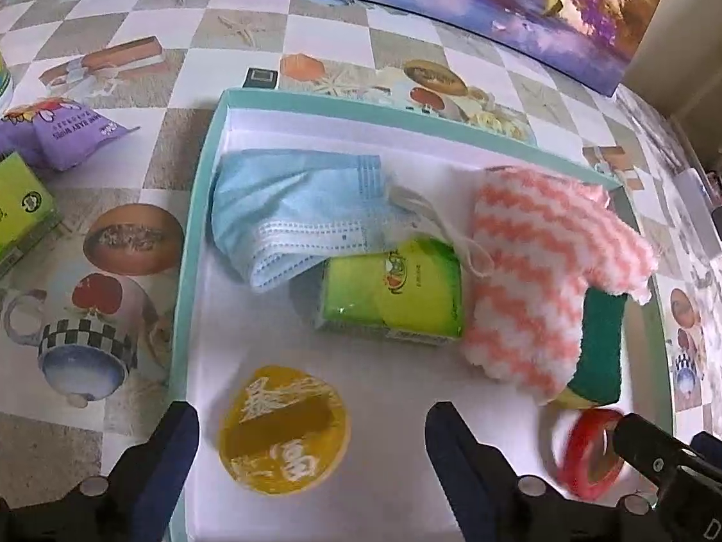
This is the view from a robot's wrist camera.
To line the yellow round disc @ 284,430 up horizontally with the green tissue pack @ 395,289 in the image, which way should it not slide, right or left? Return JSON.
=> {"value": "left"}
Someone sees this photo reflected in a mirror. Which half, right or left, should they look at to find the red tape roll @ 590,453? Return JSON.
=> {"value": "left"}
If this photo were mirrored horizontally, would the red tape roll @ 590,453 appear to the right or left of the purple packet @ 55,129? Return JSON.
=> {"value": "left"}
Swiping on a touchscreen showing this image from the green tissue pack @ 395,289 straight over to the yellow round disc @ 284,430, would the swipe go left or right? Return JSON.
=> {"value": "left"}
